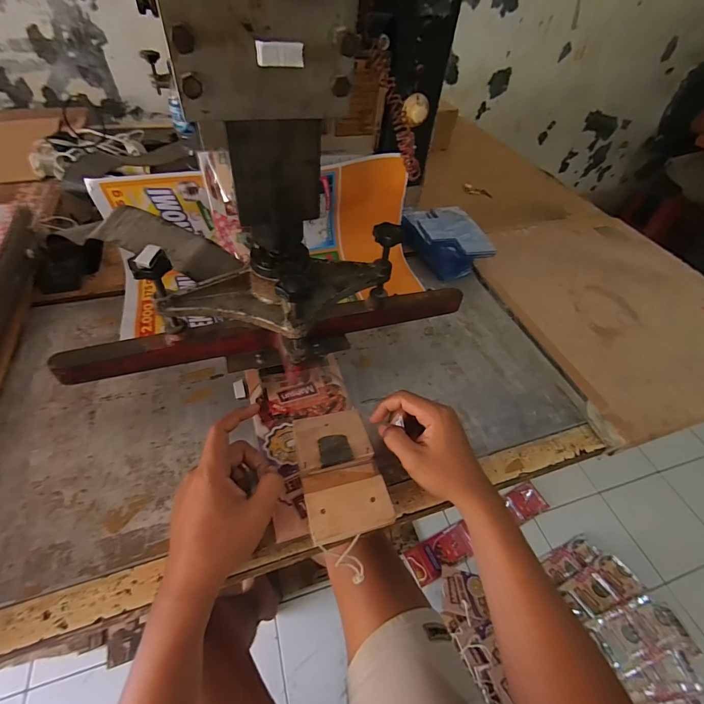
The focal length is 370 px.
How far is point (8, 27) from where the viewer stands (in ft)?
3.746

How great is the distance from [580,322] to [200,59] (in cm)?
62.6

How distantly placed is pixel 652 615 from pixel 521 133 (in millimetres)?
2076

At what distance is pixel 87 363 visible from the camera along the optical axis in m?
0.390

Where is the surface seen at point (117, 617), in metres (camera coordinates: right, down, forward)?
(-0.203, 0.230, 0.319)

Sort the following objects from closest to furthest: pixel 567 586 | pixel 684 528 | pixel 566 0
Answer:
pixel 567 586
pixel 684 528
pixel 566 0

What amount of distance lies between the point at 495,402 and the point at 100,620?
470mm

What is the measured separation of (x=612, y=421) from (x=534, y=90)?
76.89 inches

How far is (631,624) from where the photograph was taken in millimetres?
1023

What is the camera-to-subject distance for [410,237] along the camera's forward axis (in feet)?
2.285

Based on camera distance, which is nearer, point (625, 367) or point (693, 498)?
point (625, 367)

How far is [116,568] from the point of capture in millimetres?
334

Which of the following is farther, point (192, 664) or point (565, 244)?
point (565, 244)

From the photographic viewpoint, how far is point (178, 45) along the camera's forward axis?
203mm

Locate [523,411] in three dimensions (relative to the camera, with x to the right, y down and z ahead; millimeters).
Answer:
(227, 79, 485)

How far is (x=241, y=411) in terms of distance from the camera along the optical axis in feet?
1.205

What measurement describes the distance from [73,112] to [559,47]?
1968 mm

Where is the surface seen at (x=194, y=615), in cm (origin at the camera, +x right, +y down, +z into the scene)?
(-12.4, 20.8, 29.0)

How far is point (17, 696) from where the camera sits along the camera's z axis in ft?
3.008

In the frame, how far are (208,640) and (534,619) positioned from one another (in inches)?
18.45

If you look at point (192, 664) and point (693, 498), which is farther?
point (693, 498)

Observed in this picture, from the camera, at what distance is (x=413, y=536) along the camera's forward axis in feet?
3.975

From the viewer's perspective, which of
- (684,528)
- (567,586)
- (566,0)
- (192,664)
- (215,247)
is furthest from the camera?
(566,0)
